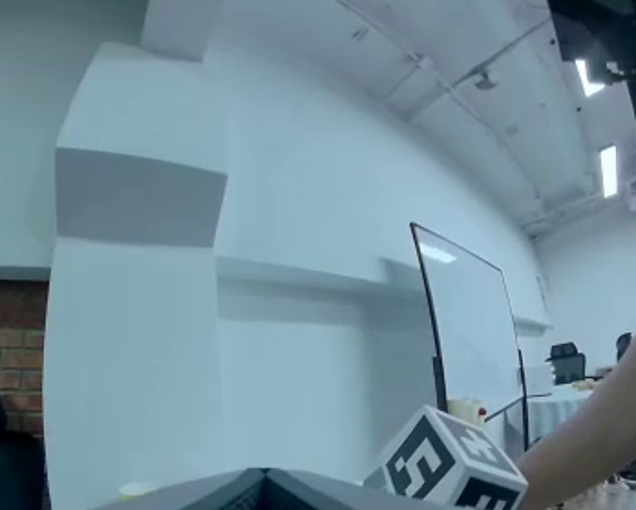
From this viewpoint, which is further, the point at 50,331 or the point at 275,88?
the point at 275,88

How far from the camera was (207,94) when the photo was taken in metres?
0.78

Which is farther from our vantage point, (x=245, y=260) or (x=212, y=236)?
(x=245, y=260)

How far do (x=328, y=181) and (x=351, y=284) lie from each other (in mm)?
465

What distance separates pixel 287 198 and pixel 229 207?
0.26m

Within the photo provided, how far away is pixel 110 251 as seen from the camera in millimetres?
556

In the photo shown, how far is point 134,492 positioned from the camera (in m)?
0.30

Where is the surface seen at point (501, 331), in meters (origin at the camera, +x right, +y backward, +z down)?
(1.114, -1.522, 0.393)

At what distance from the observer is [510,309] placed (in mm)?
1763

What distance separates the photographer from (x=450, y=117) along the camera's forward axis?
247.5cm

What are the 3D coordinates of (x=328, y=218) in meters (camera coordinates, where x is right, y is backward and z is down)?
(0.041, -1.145, -0.146)

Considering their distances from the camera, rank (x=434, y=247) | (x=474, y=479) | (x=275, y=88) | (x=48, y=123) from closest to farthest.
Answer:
(x=474, y=479), (x=48, y=123), (x=434, y=247), (x=275, y=88)

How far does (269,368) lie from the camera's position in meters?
0.84

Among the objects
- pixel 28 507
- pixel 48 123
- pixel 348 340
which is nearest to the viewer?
pixel 28 507

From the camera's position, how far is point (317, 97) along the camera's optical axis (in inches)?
63.74

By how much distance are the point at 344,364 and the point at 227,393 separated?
0.50m

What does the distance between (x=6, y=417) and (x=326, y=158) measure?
1496 mm

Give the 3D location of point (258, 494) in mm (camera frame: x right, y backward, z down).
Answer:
(-18, -74, 86)

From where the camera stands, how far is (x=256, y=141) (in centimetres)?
111.0

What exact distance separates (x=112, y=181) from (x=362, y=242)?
0.95 metres

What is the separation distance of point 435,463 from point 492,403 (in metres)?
1.46

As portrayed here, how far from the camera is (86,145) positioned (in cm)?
47.8

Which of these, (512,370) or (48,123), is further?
(512,370)
